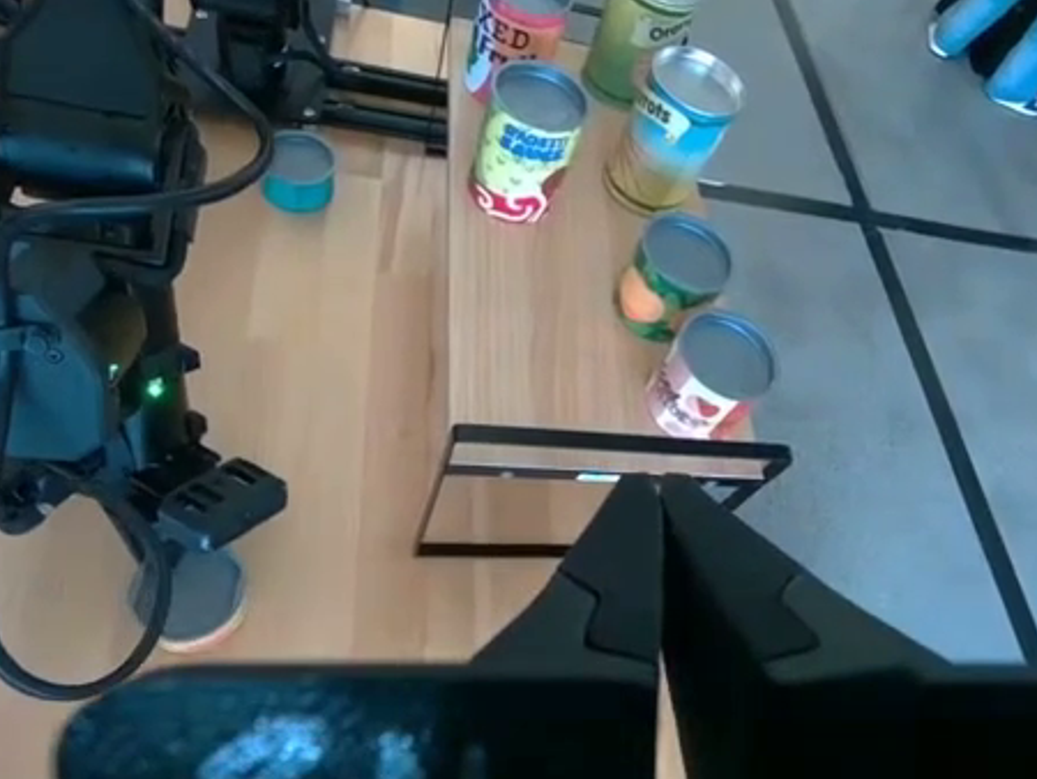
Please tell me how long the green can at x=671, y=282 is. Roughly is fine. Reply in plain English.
It measures roughly 0.09 m.

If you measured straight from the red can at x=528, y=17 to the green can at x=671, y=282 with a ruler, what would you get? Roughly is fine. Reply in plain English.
They're about 0.23 m apart.

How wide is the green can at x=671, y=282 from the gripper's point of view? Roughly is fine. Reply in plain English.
Probably around 0.05 m.

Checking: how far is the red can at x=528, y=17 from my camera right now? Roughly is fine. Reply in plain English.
It's roughly 0.52 m from the lens.

